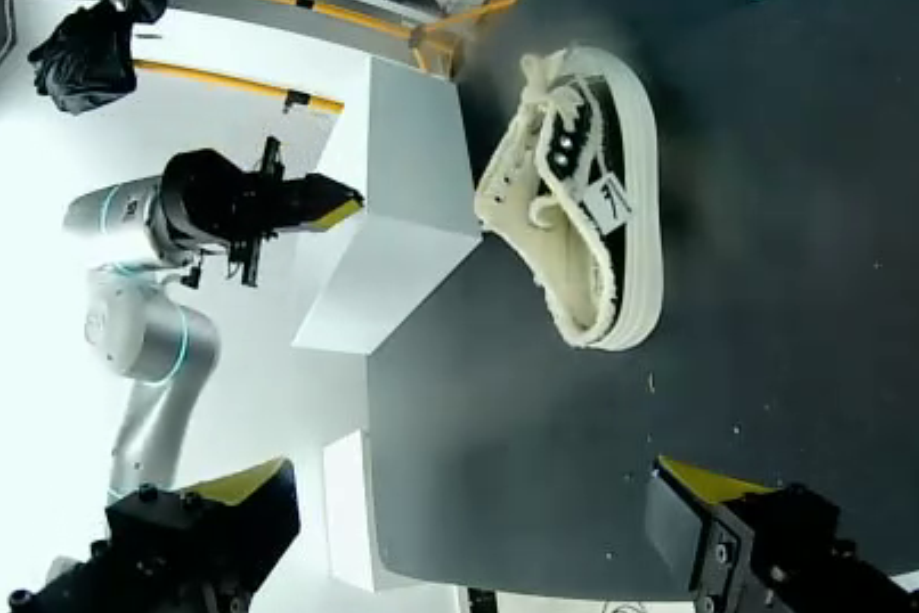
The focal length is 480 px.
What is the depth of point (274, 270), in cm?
166.3
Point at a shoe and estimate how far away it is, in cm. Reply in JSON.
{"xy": [575, 203], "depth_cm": 29.5}
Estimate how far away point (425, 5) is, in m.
2.262
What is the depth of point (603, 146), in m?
0.319
